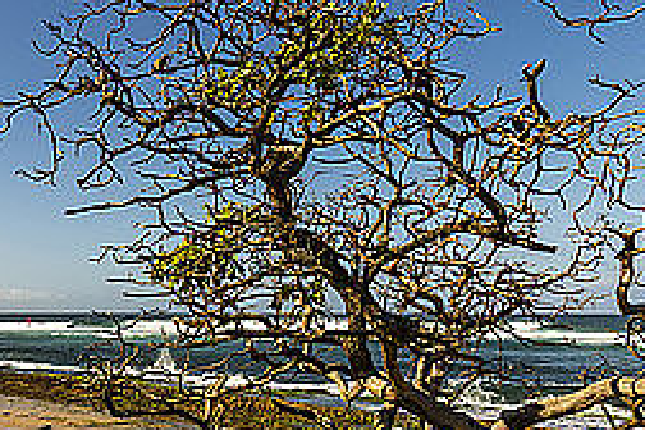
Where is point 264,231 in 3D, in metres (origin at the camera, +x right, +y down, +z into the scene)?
(-0.35, 0.11, 3.91)

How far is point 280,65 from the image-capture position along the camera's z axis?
3.79 meters

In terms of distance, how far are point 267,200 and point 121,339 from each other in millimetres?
1199

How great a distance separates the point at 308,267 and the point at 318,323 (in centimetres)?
48

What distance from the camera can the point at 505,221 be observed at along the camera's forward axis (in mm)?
3877

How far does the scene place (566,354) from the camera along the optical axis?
60125 mm

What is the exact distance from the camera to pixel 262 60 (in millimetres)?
3897

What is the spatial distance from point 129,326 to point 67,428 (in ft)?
69.8

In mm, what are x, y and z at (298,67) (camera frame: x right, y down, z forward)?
(-165, -757, 3779)

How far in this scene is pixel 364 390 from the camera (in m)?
4.00

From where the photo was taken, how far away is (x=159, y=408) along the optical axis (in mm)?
3993

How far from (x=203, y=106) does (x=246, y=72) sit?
1.07ft

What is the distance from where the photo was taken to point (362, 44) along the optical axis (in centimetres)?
380

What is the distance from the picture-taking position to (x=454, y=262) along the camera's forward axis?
4.19 metres

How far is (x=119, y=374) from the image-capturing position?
3657mm

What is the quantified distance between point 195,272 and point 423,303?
156 centimetres

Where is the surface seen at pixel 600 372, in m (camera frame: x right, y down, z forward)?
(1.71, 1.04, 4.60)

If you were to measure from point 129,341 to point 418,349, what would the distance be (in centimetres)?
176
